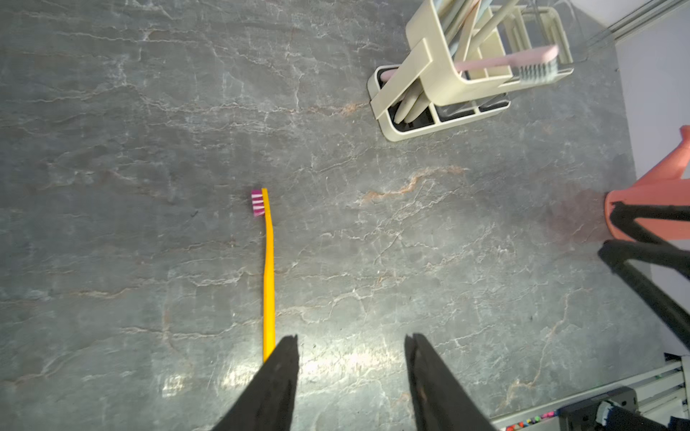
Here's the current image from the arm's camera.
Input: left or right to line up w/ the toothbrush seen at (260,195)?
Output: left
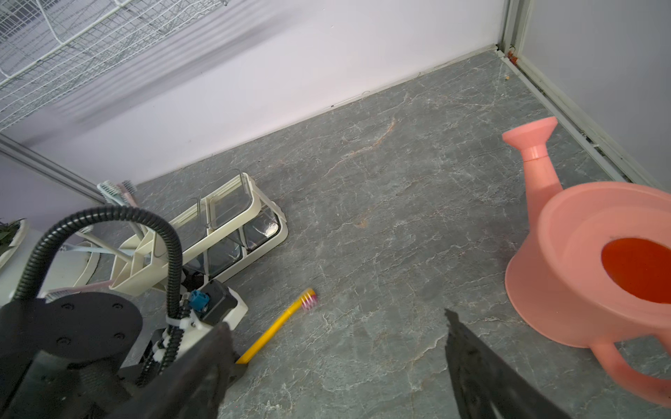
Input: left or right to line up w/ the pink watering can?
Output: right
